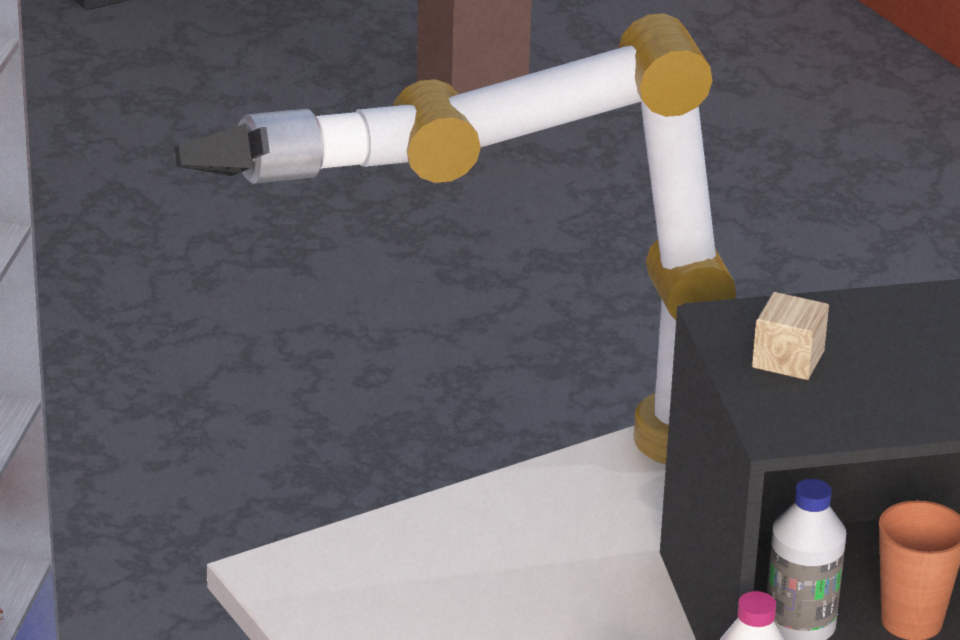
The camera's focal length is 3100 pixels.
(1) Which one is less deep in the scene, the cube at (790, 335) or pixel (279, 93)?
Solution: The cube at (790, 335) is in front.
(2) Is pixel (96, 333) or the bottle at (807, 564) the nearer one?
Solution: The bottle at (807, 564) is closest.
(3) Tell me the distance from the viewpoint to pixel (901, 532).
Solution: 8.8 ft or so.
